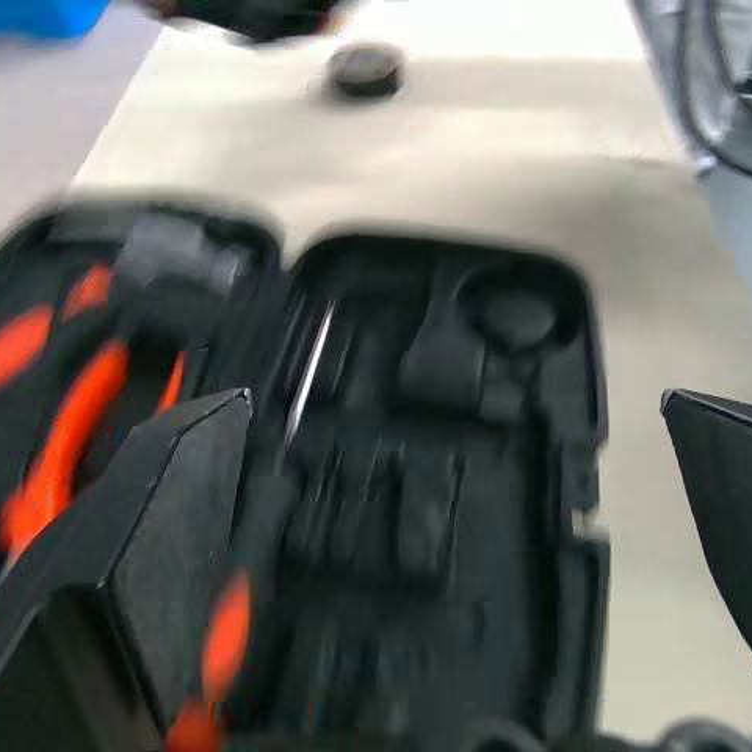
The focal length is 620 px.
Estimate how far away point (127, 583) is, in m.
0.06
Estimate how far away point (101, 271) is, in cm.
28.1
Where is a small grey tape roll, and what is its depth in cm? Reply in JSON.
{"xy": [364, 71], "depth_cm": 43.1}
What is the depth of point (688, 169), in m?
0.38
